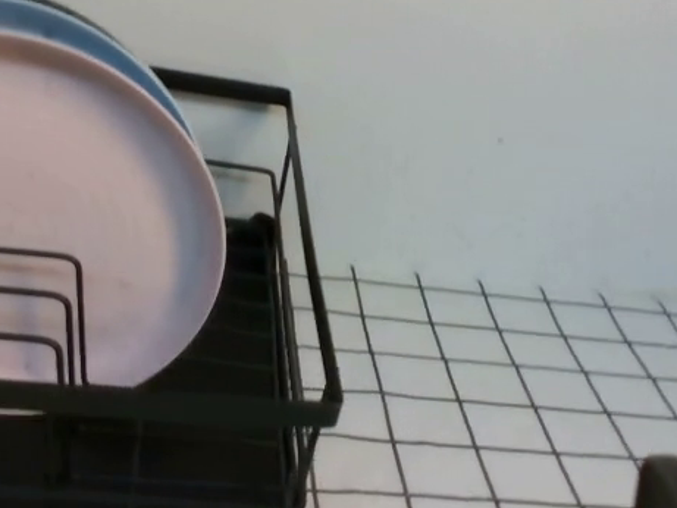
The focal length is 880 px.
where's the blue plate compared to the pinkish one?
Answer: the blue plate is behind the pinkish plate.
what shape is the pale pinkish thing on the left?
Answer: round and flat
I need to know which of the rack at x=172, y=408 and the pinkish plate at x=40, y=203 is farther from the camera. Reply in plain English.
Answer: the pinkish plate
how far away is point x=307, y=103 from the rack at x=172, y=408
Reply in plain English.
Answer: I'd say 28.1 cm.
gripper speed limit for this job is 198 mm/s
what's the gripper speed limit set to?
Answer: the gripper speed limit is 198 mm/s.
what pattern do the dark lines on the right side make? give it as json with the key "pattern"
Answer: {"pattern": "grid"}
What distance is point x=307, y=103 from the camera at? Reply in plain English.
Answer: Point x=307, y=103 sits about 52.2 cm away.
